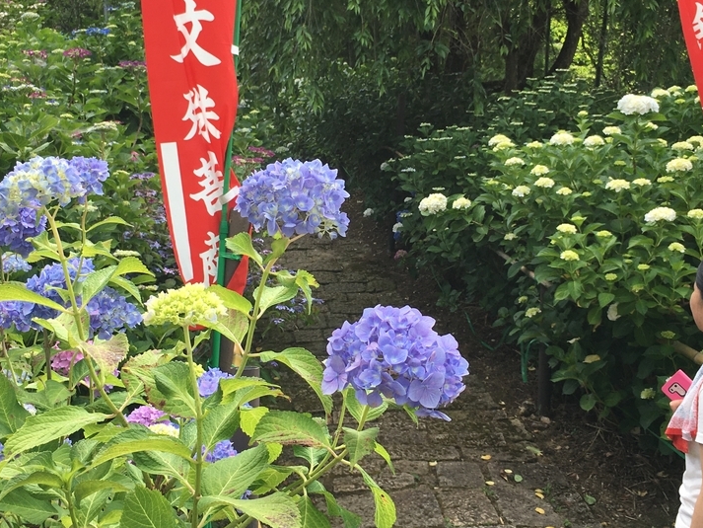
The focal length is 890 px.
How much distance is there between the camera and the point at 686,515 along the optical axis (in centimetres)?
208

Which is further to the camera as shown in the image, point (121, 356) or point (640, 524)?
point (640, 524)

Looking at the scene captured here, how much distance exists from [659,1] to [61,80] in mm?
3868

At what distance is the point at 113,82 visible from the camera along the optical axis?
5784 millimetres

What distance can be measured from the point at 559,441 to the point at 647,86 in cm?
307

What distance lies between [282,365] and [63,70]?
2523 mm

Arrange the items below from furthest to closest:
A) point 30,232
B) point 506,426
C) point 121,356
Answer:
1. point 506,426
2. point 30,232
3. point 121,356

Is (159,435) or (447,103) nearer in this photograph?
(159,435)

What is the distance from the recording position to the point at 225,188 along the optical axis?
210 cm

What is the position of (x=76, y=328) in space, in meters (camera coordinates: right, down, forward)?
(-0.38, 0.09, 1.26)

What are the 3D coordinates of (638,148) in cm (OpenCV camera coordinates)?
(127, -51, 392)

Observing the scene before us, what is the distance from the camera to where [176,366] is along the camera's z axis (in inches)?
42.7

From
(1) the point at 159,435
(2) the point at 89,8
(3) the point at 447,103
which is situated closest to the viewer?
(1) the point at 159,435

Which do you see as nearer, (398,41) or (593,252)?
(593,252)

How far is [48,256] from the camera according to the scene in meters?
1.41

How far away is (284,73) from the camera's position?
5637 mm

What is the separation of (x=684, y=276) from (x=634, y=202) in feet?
1.49

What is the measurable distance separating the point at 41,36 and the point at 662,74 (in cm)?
458

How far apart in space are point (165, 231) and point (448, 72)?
3.87m

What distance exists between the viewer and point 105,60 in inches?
267

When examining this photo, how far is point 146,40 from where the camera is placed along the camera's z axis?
2089 millimetres

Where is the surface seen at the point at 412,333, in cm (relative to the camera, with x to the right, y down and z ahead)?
(7, 8, 104)

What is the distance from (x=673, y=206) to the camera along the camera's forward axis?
3.66 meters
